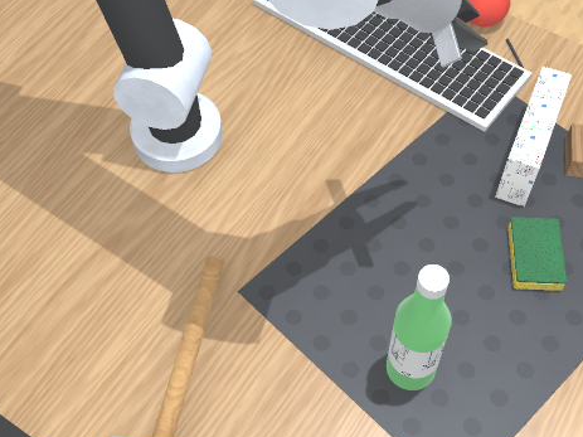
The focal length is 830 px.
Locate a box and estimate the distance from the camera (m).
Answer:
(533,136), 1.078 m

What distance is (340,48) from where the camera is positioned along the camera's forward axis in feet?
4.196

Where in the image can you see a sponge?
(537,253)

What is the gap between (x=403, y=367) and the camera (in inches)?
37.12

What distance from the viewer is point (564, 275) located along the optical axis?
104.3 centimetres

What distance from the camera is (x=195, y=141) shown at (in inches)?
45.67

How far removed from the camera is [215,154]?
1.191m

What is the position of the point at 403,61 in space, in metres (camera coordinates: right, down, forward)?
(0.169, -0.237, 1.252)

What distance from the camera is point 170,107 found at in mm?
1060

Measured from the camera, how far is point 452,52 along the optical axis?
2.587ft

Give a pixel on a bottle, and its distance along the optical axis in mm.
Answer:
(419, 331), 866 mm

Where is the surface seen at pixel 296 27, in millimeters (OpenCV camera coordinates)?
(8, -303, 1314)

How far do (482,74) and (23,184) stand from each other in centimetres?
68.7

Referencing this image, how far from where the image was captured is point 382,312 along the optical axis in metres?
1.049
